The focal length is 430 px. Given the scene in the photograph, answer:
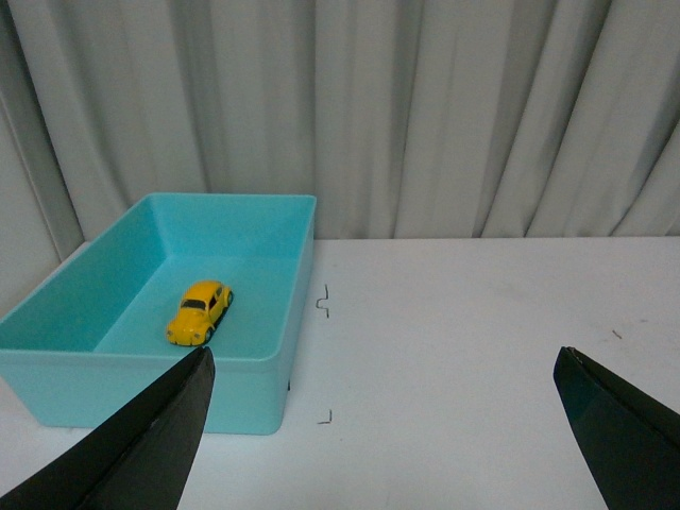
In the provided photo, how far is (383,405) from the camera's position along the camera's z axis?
401mm

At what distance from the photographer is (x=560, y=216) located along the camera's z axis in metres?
0.619

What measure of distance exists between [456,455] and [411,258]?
1.102 feet

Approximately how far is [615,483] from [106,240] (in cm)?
51.3

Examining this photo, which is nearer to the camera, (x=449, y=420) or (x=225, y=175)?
(x=449, y=420)

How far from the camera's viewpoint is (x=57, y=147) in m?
0.547

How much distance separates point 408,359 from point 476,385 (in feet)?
0.238

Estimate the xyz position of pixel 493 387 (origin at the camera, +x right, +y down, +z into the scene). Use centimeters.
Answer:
(15.4, 12.6, 42.4)

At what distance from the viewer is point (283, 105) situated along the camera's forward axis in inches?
20.95

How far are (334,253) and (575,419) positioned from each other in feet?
1.855

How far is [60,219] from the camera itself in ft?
1.912

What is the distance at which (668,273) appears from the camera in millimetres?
625

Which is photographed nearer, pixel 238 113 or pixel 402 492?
pixel 402 492

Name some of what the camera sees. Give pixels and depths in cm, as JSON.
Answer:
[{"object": "white table", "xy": [457, 340], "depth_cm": 48.2}, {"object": "yellow beetle toy", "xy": [200, 310], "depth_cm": 44.4}, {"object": "turquoise box", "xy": [256, 374], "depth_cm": 32.2}]

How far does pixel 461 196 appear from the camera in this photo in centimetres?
59.8

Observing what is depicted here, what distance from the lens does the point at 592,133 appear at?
54.5cm

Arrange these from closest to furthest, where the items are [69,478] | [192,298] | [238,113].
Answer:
[69,478], [192,298], [238,113]

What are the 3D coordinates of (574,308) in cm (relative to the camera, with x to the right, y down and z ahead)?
(30.2, 6.1, 54.3)
